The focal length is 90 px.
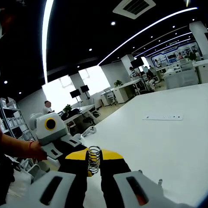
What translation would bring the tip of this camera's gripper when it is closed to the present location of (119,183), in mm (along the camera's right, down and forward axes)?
(20, -14, -80)

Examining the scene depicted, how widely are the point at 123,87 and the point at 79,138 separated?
373.3 cm

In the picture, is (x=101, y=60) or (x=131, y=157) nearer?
(x=131, y=157)

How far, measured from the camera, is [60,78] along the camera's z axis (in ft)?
14.74

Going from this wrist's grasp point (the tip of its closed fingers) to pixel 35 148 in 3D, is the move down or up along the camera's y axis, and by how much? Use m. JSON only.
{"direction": "down", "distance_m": 0.060}

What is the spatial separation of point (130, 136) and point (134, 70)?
4524mm

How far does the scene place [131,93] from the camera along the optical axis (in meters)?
4.34

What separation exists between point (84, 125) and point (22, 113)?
136.33 inches

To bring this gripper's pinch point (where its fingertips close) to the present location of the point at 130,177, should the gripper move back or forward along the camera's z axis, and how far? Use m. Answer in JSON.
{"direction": "back", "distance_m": 0.074}

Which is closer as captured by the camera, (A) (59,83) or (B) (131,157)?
(B) (131,157)

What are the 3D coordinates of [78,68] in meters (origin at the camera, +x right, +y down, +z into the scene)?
(-1.478, -2.126, 4.946)

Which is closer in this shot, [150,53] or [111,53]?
[111,53]

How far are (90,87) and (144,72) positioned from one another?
3.09 m

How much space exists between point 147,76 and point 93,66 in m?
3.40

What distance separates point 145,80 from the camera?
416.6 cm

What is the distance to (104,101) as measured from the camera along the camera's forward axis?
509.7 cm

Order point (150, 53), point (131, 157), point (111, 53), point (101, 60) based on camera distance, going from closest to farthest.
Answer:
point (131, 157)
point (111, 53)
point (101, 60)
point (150, 53)

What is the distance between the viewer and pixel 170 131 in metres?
0.34

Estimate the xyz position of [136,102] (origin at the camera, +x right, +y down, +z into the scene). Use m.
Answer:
(0.370, -0.014, 1.002)

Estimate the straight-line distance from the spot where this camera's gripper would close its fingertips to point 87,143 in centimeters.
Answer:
53.7

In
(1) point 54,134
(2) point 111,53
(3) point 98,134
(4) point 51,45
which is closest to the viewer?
(1) point 54,134

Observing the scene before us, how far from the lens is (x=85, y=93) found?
5002mm

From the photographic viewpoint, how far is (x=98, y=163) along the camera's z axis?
0.332 feet

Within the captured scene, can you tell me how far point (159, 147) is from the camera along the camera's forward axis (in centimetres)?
30.1

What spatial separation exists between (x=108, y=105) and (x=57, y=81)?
3.10 m

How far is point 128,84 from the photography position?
369.0 centimetres

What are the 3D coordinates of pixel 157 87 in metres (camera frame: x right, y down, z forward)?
(2.534, -0.768, 3.695)
